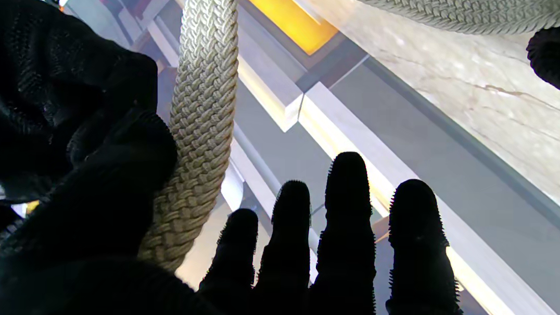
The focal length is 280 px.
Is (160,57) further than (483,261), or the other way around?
(160,57)

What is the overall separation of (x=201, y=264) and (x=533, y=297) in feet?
1.411

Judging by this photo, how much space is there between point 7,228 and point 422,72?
1.264ft

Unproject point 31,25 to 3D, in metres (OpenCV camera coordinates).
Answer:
(-0.096, -0.051, 0.106)

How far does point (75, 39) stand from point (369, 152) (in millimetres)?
372

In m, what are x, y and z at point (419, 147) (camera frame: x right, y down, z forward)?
(0.191, -0.014, 0.395)

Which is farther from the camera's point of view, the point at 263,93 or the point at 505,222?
the point at 263,93

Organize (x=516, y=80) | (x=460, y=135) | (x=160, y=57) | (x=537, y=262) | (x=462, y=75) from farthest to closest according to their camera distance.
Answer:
(x=160, y=57) → (x=460, y=135) → (x=537, y=262) → (x=462, y=75) → (x=516, y=80)

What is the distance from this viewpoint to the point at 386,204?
387 millimetres

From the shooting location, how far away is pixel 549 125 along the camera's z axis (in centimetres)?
21.8

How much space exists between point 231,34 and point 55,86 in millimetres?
77

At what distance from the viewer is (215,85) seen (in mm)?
99

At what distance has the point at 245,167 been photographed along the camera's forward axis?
48.2cm

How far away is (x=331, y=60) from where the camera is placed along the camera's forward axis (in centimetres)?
48.1

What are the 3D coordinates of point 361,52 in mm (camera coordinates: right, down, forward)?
(132, -170, 467)

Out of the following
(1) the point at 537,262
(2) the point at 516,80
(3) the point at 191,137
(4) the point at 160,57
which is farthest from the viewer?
(4) the point at 160,57

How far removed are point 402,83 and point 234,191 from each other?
0.310 m

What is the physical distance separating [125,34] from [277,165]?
580 millimetres

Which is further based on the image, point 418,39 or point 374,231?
point 374,231

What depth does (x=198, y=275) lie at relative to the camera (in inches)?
18.04

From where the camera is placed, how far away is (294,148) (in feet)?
1.503

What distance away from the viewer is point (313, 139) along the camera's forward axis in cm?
45.2

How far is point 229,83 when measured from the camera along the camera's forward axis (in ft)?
0.327
